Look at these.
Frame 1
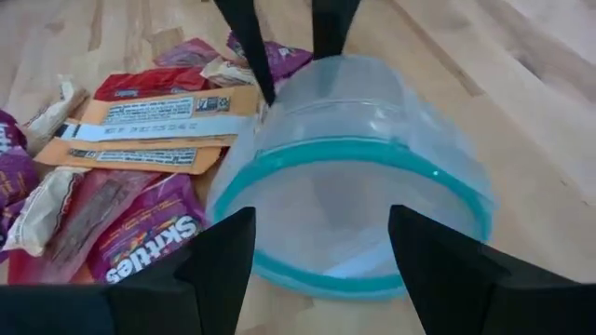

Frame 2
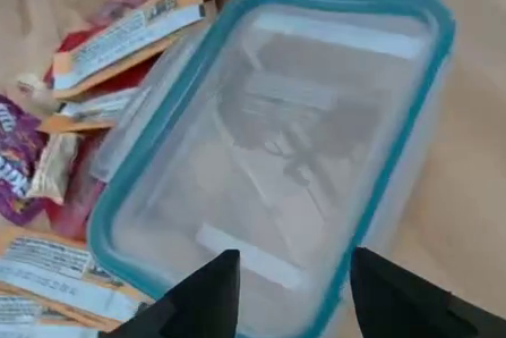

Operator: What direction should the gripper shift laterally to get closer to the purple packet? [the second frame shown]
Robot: left
